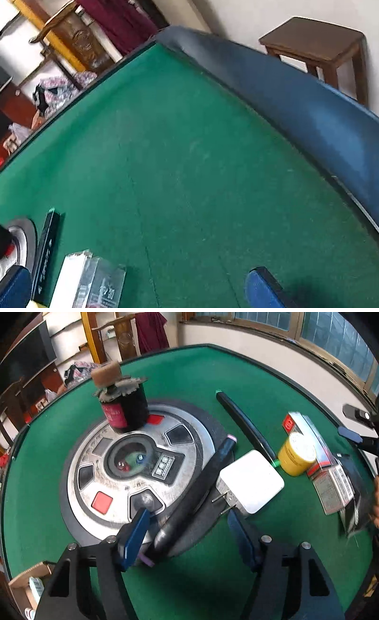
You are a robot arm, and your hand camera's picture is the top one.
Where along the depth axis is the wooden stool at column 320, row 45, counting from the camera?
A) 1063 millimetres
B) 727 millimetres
B
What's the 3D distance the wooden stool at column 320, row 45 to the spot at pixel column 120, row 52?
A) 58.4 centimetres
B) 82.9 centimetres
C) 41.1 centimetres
B
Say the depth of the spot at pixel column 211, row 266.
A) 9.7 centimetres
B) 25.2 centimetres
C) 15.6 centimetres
C
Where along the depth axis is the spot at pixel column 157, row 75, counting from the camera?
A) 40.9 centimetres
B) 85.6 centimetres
A
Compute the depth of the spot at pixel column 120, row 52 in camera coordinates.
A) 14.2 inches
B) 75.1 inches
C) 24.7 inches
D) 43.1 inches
D
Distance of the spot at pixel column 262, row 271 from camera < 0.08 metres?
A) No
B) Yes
A
